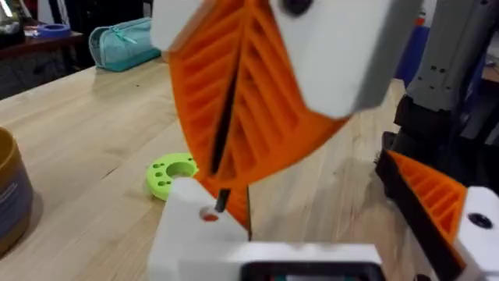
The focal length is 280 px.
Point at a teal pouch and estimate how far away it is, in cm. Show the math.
Location: (125, 43)
Edges: (117, 24), (130, 68)
Size in pixels = √((130 − 117)² + (68 − 24)²) = 46 px
Actual size ≈ 10.3 cm
Depth = focal length × actual size / size in pixels = 280 × 10.3 / 46 = 62.7 cm
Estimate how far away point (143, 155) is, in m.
0.43
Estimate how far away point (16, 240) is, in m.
0.29
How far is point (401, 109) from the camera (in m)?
0.39
